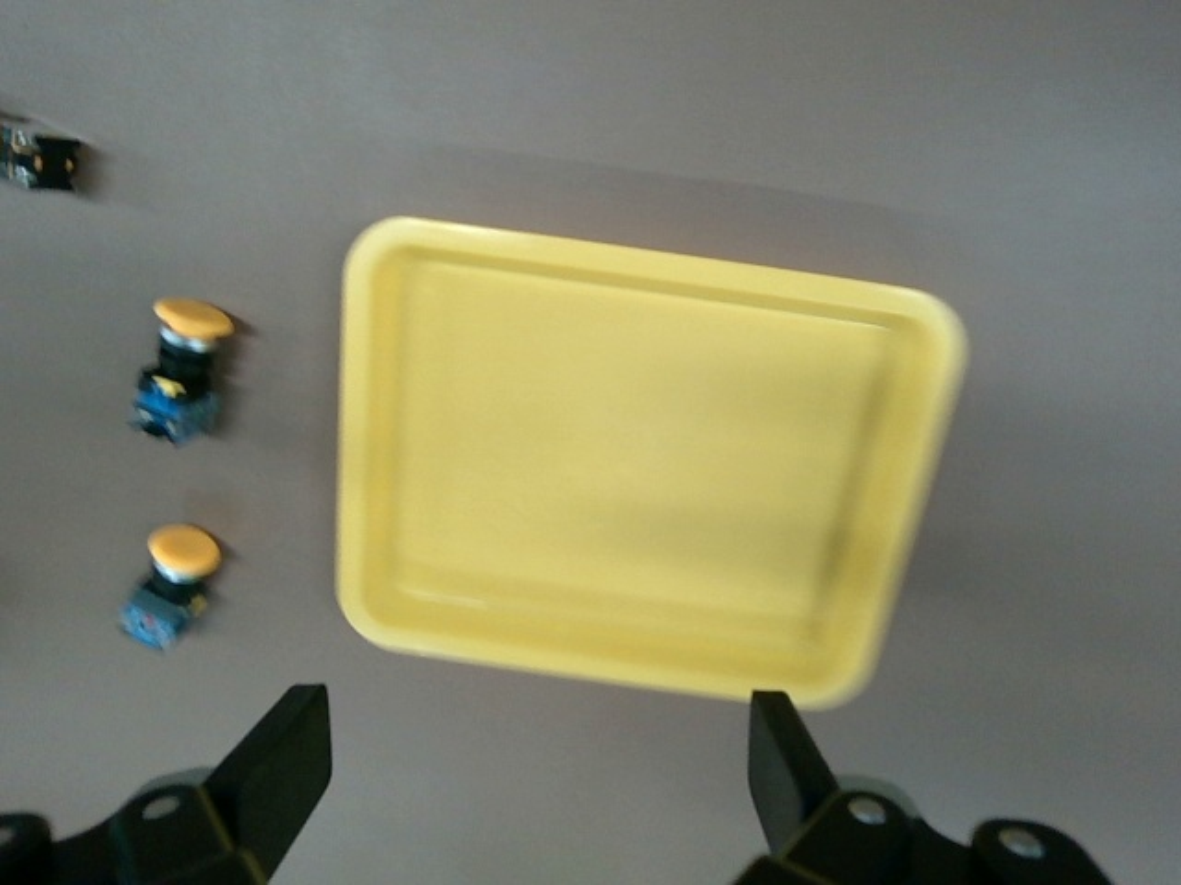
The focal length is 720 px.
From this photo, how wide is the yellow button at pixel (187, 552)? 0.044 m
